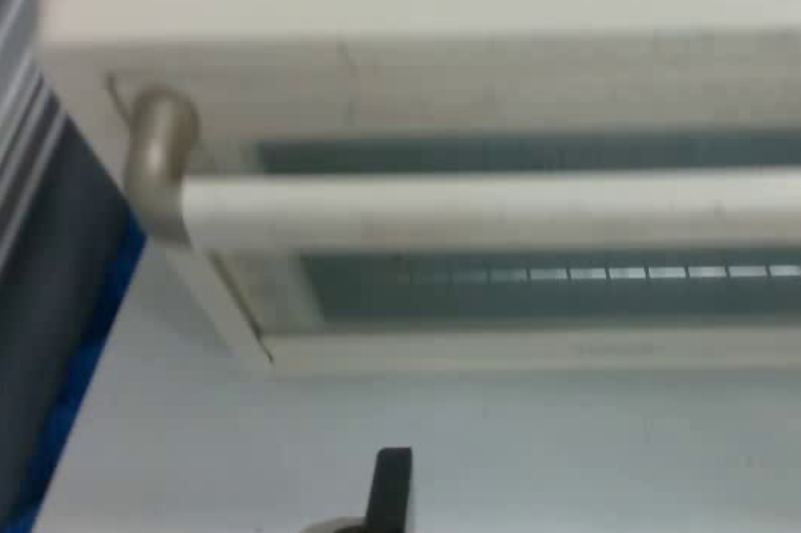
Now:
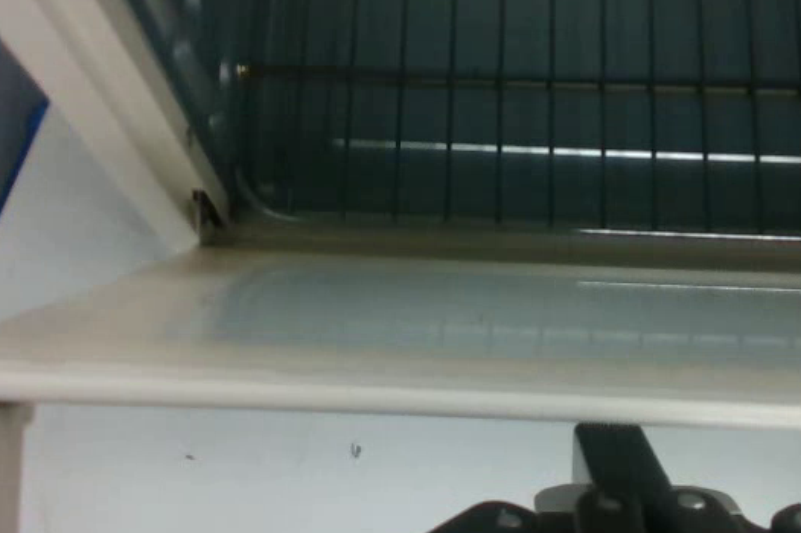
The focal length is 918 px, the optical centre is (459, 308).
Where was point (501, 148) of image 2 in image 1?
[492, 272]
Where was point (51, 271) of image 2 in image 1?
[146, 387]
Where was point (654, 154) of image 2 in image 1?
[610, 270]
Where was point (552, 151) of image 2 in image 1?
[531, 272]
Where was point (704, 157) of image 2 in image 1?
[650, 271]
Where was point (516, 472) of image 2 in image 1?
[517, 526]
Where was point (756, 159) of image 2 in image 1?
[690, 270]
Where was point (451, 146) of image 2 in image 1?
[453, 273]
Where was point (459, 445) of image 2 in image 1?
[470, 506]
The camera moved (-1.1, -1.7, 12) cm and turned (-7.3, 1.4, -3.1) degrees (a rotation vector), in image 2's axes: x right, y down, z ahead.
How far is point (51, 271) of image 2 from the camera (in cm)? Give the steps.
Match in image 1: (146, 387)
Lens distortion: small
Without the rotation = (146, 387) rotated by (7.3, -1.4, 3.1) degrees = (121, 252)
Shift in x = 121 - 51 = 70 px
Pixels from centre = 121 - 459 = -338 px
Depth = (focal length × move right - pixels from centre × move ahead) / shift = (918 × (-1.1) - (-338) × 12) / 70 = (-1009.8 - (-4056)) / 70 = 3046.2 / 70 = 43.5 cm
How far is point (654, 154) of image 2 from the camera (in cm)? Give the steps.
Match in image 1: (610, 270)
Lens distortion: small
Without the rotation = (610, 270) rotated by (7.3, -1.4, 3.1) degrees = (594, 160)
Shift in x = 594 - 654 = -60 px
Pixels from centre = 594 - 459 = 135 px
Depth = (focal length × move right - pixels from centre × move ahead) / shift = (918 × (-1.1) - 135 × 12) / (-60) = (-1009.8 - 1620) / (-60) = -2629.8 / (-60) = 43.8 cm
